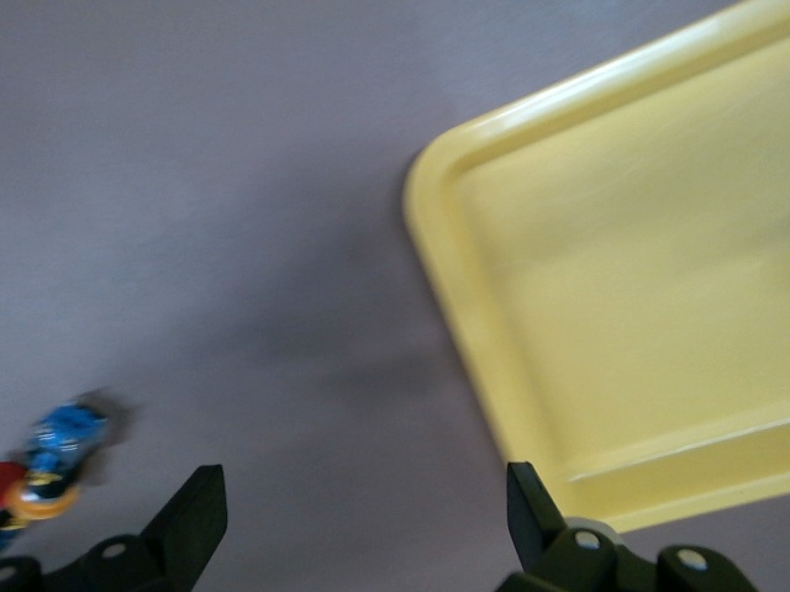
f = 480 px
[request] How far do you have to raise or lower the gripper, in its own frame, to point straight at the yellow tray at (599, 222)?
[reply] Up: 0.089 m
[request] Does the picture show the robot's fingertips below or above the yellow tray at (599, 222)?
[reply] Below
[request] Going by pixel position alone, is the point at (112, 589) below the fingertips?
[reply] Yes
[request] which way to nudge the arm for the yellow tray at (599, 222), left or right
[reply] Right
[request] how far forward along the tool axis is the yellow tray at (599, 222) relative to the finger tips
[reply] About 0.111 m
